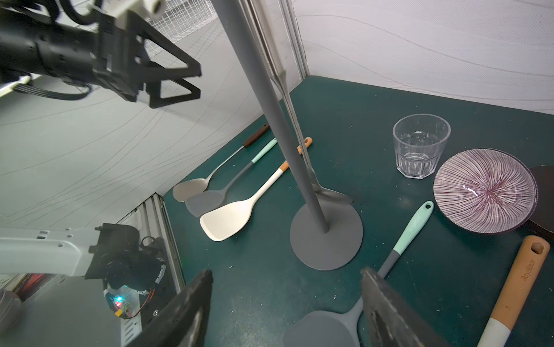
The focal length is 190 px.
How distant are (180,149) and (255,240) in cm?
43.4

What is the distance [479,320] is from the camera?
24.1cm

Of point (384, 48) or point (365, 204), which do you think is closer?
point (365, 204)

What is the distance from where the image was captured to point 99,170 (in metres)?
0.562

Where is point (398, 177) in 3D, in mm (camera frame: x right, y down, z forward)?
(236, 17, 403)

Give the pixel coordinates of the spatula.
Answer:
(328, 193)

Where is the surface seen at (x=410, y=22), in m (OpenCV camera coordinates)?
(0.307, -0.333, 0.473)

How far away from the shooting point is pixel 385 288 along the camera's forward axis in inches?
3.15

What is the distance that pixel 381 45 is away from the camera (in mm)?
557

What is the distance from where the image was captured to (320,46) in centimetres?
72.4

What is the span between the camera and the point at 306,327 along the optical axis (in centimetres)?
29.5

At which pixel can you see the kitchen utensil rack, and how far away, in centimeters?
(329, 249), 35.5 centimeters

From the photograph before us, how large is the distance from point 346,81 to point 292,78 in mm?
223

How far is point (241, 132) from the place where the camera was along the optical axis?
75.3cm

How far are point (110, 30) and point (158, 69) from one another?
5.7 centimetres

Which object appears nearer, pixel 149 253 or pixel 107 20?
pixel 107 20

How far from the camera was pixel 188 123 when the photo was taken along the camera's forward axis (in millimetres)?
651

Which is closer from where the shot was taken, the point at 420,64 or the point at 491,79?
the point at 491,79

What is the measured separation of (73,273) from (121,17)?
36.2 cm
